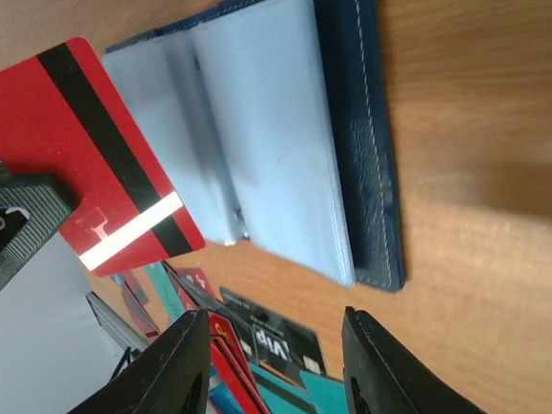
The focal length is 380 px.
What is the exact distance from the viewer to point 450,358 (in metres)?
0.130

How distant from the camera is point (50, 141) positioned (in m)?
0.125

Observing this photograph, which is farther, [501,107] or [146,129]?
[146,129]

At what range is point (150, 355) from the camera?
0.224ft

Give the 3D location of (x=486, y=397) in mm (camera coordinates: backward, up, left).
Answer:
(-127, -64, -71)

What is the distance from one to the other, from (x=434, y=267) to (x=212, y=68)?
103 mm

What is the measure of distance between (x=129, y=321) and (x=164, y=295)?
25.0cm

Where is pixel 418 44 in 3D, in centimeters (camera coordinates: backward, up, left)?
(-9.2, 4.0, -3.5)

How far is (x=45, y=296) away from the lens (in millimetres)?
674

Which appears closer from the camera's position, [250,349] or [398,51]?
[398,51]

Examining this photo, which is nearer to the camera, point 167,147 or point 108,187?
point 108,187

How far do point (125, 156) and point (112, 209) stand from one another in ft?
0.076

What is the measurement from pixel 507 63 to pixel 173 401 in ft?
0.317

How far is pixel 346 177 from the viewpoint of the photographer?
0.400 feet

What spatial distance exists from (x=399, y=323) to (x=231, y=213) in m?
0.086

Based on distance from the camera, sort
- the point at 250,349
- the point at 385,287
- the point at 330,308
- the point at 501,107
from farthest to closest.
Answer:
the point at 250,349
the point at 330,308
the point at 385,287
the point at 501,107

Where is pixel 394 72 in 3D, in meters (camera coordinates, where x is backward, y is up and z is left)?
(-0.099, 0.036, -0.032)

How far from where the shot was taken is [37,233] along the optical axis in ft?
0.449

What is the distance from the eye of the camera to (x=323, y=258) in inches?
5.36

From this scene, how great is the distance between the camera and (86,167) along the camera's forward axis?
13.1 centimetres

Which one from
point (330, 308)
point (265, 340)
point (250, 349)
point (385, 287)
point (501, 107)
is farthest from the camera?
point (250, 349)

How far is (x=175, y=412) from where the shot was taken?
2.88 inches
